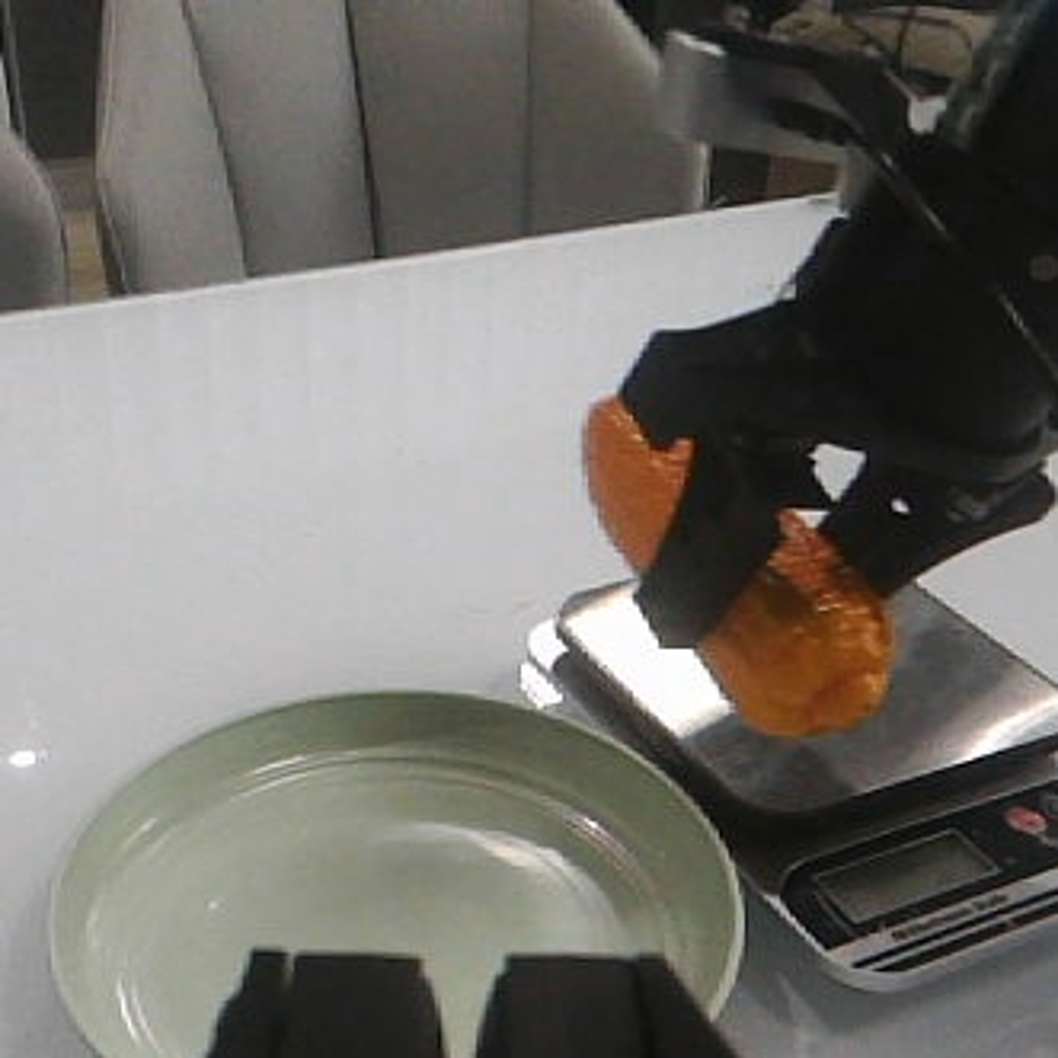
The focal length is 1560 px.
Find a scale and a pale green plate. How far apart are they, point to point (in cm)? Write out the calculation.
Scale: at (941, 832), depth ≈ 48.3 cm
Pale green plate: at (465, 832), depth ≈ 50.2 cm
Offset in the image plane ≈ 14.6 cm
Depth offset = 50.2 − 48.3 = 1.9 cm
Total distance = √(offset in the image plane² + depth offset²) = √(14.6² + 1.9²) = 14.7 cm
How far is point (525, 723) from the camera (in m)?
0.518
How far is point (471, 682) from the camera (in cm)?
58.8
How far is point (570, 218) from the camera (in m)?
1.242
